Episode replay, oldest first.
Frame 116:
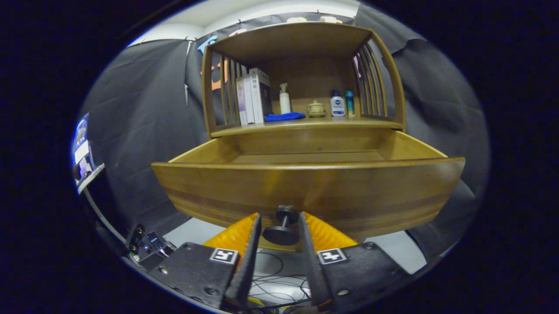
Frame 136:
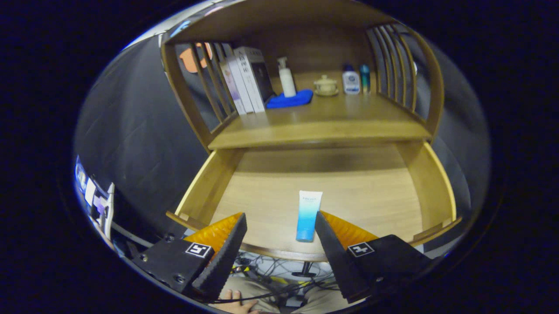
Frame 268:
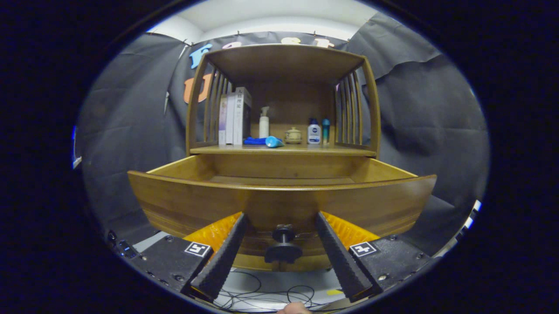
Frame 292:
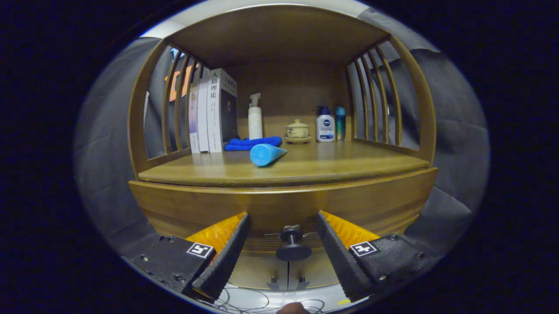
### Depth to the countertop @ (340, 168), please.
Roughly 6.5 in

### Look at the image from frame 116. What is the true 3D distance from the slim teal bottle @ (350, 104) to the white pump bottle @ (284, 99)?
Roughly 11.9 in

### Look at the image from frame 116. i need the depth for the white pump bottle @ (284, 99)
Roughly 22.8 in

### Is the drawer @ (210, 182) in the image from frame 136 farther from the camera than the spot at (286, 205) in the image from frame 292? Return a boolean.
True

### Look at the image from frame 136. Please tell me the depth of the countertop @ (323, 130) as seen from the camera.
Roughly 10.3 in

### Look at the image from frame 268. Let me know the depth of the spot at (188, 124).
Roughly 12.8 in

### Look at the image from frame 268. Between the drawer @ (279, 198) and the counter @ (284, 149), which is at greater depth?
The counter

